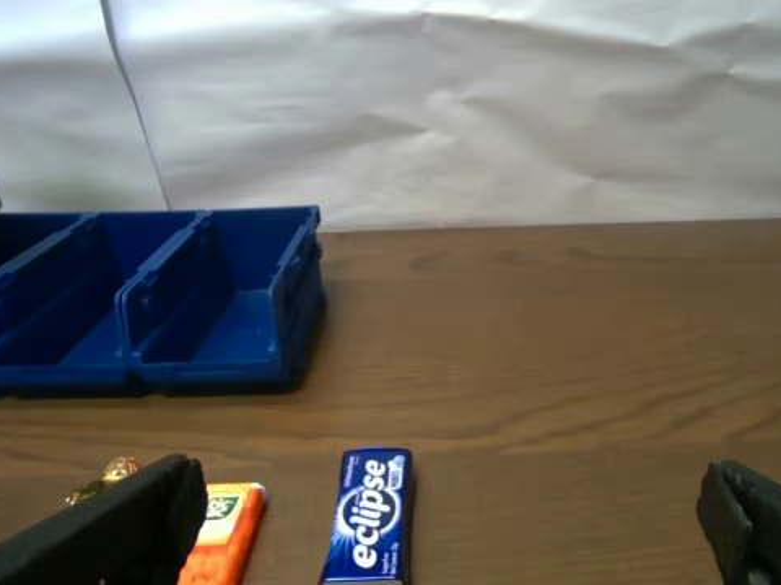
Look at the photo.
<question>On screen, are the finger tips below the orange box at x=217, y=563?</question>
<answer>no</answer>
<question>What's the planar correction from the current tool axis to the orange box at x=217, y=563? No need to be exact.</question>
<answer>5 inches left, 6 inches down</answer>
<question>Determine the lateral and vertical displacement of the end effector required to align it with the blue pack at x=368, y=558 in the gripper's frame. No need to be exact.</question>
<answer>2 inches left, 6 inches down</answer>
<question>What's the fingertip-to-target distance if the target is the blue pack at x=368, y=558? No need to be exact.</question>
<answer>7 inches</answer>
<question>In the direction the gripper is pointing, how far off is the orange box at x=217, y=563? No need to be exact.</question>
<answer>3 inches</answer>
